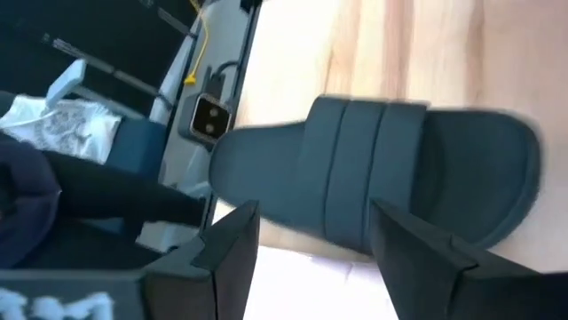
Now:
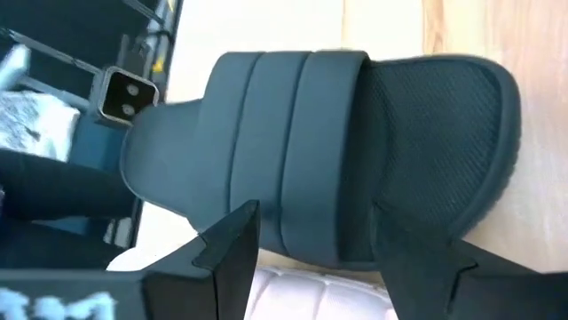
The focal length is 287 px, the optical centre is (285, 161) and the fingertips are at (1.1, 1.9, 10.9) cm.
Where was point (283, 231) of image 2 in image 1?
[365, 232]
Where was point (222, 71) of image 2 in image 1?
[319, 112]
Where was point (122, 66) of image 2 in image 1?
[204, 92]
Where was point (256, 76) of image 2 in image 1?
[346, 117]
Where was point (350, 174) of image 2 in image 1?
[416, 194]
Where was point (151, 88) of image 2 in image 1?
[226, 111]
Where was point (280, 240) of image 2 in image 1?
[363, 239]
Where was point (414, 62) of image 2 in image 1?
[462, 113]
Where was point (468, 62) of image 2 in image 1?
[505, 118]
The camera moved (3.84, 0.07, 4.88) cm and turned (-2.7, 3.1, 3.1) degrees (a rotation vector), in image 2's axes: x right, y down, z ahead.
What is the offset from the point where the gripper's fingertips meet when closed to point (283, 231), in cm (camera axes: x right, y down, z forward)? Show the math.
Same point in image 1: (365, 232)
Lens distortion: small
Without the rotation = (365, 232) rotated by (2.7, -3.1, -3.1) degrees = (351, 213)
Disparity in x = 351 - 283 = 68 px
Pixels from centre = 351 - 285 = 66 px
Depth = (focal length * move right - pixels from centre * move ahead) / disparity = (287 * 3.84 - 66 * 4.88) / 68 = (1102.08 - 322.08) / 68 = 780 / 68 = 11.5 cm
Right of the camera = (x - centre x) * depth / focal length = (283 - 285) * 11.5 / 287 = -0.1 cm
Down from the camera = (y - centre y) * depth / focal length = (231 - 161) * 11.5 / 287 = 2.8 cm
Offset = (right, down, depth) - fingertips = (-0.1, 2.8, 11.5) - (1.1, 1.9, 10.9) = (-1.2, 0.9, 0.6) cm
Would closing now pinch that exact spot? maybe
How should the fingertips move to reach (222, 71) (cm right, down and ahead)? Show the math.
Same point in image 1: (319, 112)
Lens distortion: small
Without the rotation = (319, 112) rotated by (2.7, -3.1, -3.1) degrees = (301, 97)
Disparity in x = 301 - 222 = 79 px
Pixels from centre = 301 - 285 = 16 px
Depth = (focal length * move right - pixels from centre * move ahead) / disparity = (287 * 3.84 - 16 * 4.88) / 79 = (1102.08 - 78.08) / 79 = 1024 / 79 = 13.0 cm
Right of the camera = (x - centre x) * depth / focal length = (222 - 285) * 13.0 / 287 = -2.9 cm
Down from the camera = (y - centre y) * depth / focal length = (71 - 161) * 13.0 / 287 = -4.1 cm
Offset = (right, down, depth) - fingertips = (-2.9, -4.1, 13.0) - (1.1, 1.9, 10.9) = (-4.0, -6.0, 2.1) cm
Would closing now pinch that exact spot? no
